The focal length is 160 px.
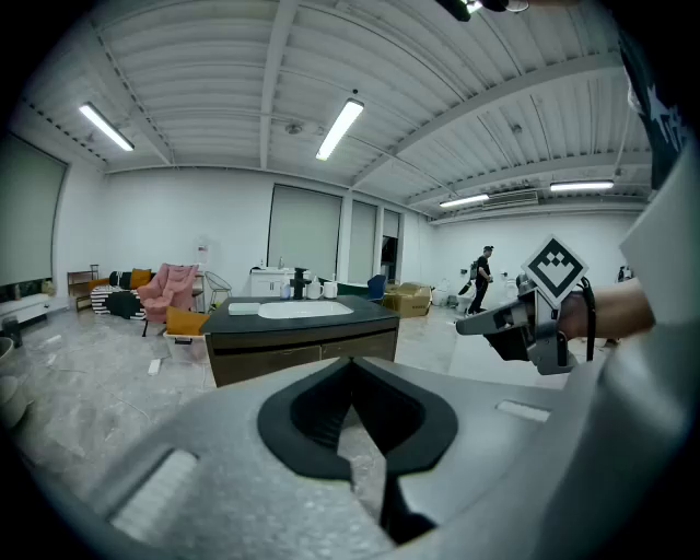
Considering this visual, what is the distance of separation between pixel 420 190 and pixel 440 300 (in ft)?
9.93

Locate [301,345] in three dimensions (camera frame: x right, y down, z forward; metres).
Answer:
(-0.179, 0.240, 0.565)

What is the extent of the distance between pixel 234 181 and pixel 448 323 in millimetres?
5045

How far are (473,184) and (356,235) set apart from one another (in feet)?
9.35

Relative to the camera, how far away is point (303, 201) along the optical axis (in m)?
3.35

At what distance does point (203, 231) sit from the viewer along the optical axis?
2.37 metres

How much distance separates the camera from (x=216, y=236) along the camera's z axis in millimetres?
2502

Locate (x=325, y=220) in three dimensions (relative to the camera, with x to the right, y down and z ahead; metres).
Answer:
(-0.575, -1.360, 3.643)

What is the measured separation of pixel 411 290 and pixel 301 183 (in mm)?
3283

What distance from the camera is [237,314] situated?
0.56 meters

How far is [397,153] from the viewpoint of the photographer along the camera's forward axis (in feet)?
7.09

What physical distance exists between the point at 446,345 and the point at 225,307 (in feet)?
7.96

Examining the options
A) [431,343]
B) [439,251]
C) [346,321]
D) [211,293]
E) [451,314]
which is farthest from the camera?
[439,251]

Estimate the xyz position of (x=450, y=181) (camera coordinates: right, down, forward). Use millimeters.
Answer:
(2162, -2142, 2950)

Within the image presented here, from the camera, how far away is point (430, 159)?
2.36 metres

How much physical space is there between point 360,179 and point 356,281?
2.35 meters

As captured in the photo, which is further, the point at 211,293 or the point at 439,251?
the point at 439,251

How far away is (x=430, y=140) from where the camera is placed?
6.254 ft

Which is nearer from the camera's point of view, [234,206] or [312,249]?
[234,206]

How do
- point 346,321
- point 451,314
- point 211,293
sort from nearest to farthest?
point 346,321 → point 211,293 → point 451,314

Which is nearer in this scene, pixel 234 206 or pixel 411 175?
pixel 234 206

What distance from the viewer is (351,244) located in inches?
155.92

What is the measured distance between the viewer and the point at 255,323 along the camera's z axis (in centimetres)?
52.3
